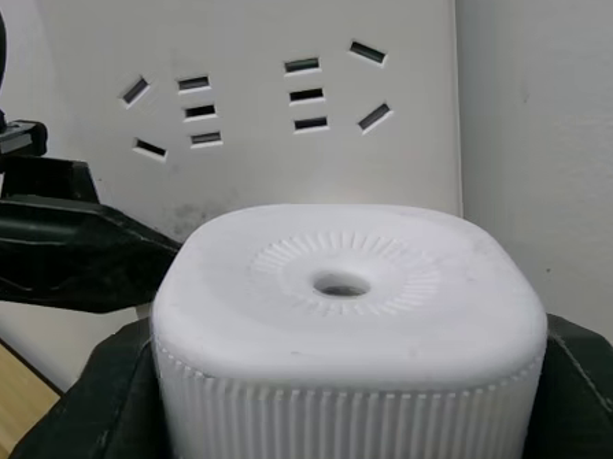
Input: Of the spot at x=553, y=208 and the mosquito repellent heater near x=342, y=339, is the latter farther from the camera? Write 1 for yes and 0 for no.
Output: 0
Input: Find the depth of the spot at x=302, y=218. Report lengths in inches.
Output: ~4.1 inches
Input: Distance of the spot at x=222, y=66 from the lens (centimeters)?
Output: ~10.9 centimeters
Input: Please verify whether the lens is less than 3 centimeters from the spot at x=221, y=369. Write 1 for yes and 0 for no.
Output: 0
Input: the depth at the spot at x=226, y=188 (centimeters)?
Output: ~12.1 centimeters
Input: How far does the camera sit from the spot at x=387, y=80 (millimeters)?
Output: ~108 millimeters
